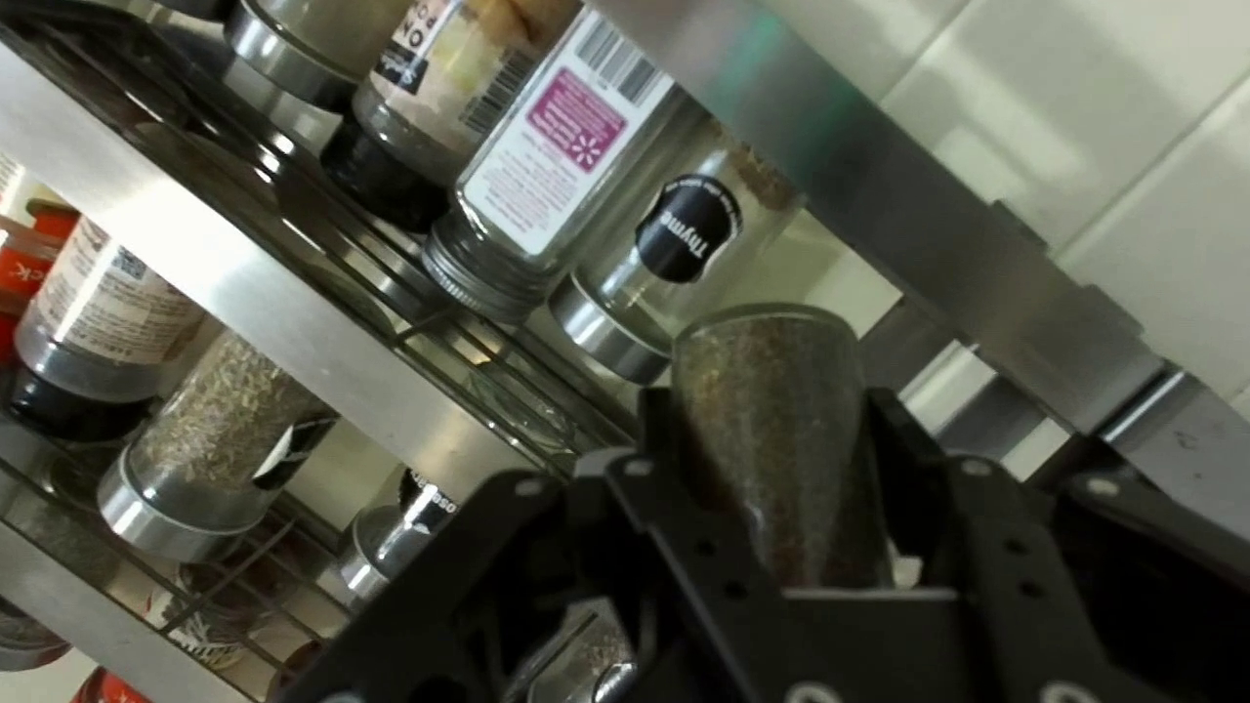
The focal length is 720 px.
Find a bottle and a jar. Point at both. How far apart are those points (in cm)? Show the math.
Bottle: at (696, 218), depth ≈ 20.3 cm
Jar: at (466, 50), depth ≈ 20.6 cm
Gap across the image ≈ 8.2 cm
Depth gap = 20.6 − 20.3 = 0.3 cm
Distance = √(gap across the image² + depth gap²) = √(8.2² + 0.3²) = 8.2 cm
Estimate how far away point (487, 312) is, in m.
0.226
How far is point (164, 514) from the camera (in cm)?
20.7
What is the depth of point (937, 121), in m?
0.237
